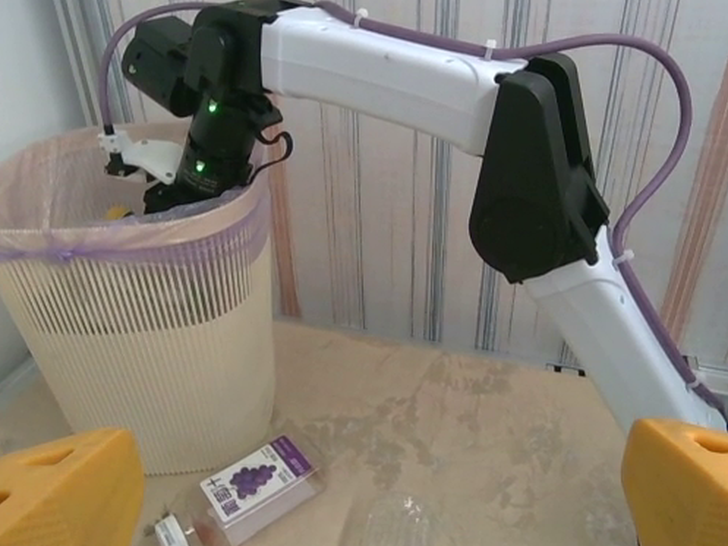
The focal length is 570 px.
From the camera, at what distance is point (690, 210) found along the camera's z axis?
0.63 meters

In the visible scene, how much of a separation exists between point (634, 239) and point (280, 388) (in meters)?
0.46

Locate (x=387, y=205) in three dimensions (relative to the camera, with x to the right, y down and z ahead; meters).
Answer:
(0.031, -0.089, 0.745)

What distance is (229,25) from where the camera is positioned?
399 millimetres

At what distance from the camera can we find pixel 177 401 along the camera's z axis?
1.753ft

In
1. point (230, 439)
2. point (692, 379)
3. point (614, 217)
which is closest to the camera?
point (692, 379)

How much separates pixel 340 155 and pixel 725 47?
435 mm

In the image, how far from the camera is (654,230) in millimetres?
653

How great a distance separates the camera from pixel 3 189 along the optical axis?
0.52m

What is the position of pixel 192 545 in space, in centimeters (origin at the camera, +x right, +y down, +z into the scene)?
(-15.0, 23.9, 51.5)

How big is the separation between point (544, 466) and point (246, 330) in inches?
13.16

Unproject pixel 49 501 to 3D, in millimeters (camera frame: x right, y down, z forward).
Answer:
(-39, 28, 73)

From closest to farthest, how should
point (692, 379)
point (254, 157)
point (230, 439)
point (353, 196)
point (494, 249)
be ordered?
point (494, 249) < point (692, 379) < point (254, 157) < point (230, 439) < point (353, 196)

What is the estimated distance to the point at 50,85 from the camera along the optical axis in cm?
78.1

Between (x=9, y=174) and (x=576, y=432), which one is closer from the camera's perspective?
(x=9, y=174)

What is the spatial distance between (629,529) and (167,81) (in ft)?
1.88

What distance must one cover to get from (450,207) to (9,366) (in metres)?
0.65

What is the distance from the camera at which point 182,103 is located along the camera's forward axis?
1.577ft

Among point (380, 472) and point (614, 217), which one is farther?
point (614, 217)

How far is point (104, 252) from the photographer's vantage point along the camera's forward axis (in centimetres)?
42.6

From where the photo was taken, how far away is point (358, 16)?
40.8cm

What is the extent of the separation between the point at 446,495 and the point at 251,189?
1.151ft

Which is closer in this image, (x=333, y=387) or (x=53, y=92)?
(x=333, y=387)
